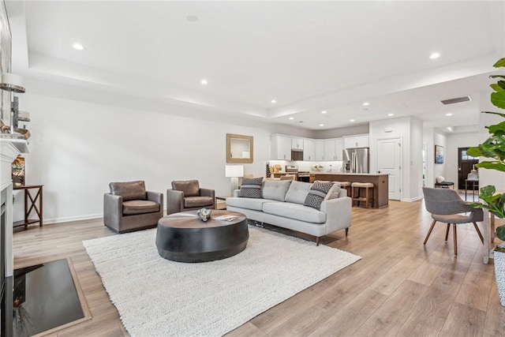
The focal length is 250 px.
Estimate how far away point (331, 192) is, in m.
3.845
